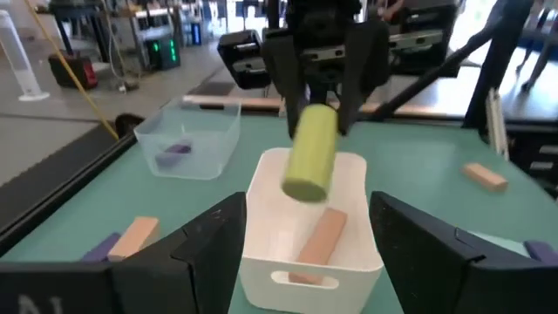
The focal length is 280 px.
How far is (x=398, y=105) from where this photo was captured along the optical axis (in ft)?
2.067

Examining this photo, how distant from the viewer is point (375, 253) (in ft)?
0.833

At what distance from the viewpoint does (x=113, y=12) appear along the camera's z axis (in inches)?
133.50

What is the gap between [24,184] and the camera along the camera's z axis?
1839 mm

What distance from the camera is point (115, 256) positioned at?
0.987ft

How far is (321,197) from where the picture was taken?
6.81 inches

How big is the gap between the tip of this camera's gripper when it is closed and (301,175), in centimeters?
5.8

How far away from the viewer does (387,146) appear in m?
0.567

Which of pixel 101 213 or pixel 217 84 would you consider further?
pixel 217 84

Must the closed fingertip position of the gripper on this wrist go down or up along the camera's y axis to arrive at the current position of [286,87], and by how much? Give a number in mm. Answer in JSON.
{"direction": "up", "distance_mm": 73}

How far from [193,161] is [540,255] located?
1.554ft

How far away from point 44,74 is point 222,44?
4750 millimetres

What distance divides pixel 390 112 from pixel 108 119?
9.537 feet

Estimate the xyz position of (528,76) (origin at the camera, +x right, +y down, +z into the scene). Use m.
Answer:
(3.053, -1.029, 3.444)

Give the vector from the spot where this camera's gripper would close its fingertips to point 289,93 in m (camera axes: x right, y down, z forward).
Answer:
(-0.004, -0.069, 0.102)

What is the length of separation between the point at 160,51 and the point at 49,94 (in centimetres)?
150.1

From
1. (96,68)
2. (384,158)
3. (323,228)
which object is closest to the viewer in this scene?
(323,228)

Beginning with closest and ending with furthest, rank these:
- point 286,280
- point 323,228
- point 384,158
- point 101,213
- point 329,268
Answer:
1. point 329,268
2. point 286,280
3. point 323,228
4. point 101,213
5. point 384,158

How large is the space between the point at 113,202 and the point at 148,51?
14.082 ft

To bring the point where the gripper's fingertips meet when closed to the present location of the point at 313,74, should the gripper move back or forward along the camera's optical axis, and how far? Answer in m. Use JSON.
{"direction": "forward", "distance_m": 0.132}

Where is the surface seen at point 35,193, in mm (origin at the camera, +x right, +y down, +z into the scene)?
(-1549, 210, 1758)

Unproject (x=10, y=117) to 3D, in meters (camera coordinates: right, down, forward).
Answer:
(-2.671, -0.418, 2.752)

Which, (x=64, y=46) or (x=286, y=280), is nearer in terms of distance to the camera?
(x=286, y=280)

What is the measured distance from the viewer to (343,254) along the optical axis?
1.101ft

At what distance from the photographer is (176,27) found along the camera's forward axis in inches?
176.58

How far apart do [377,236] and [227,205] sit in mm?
53

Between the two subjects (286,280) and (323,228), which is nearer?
(286,280)
